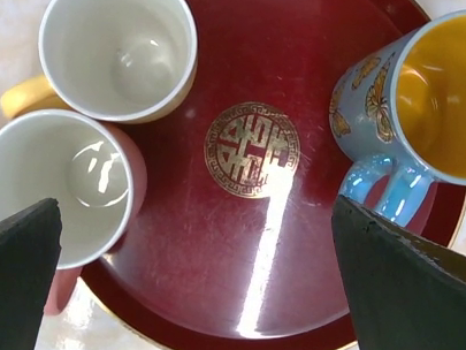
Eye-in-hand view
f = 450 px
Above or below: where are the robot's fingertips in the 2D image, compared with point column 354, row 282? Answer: above
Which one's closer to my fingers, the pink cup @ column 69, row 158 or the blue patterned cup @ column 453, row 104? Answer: the pink cup
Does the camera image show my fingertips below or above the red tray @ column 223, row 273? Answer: above
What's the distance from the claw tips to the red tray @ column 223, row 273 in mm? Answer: 197 millimeters
